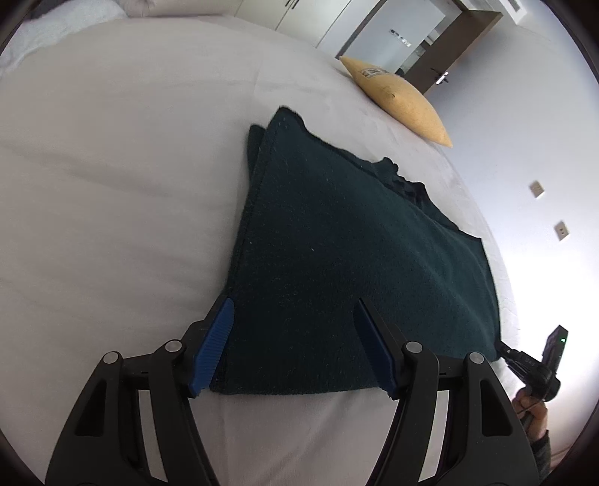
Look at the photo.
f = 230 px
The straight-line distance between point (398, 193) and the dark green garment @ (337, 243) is 0.16 meters.
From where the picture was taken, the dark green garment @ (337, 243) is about 0.18 meters away.
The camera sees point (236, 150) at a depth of 0.19 meters.
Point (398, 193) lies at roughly 0.28 meters from the camera.
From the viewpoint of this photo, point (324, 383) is 0.12 meters away.
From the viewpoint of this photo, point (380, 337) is 0.08 meters away.
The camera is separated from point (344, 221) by 0.19 meters.
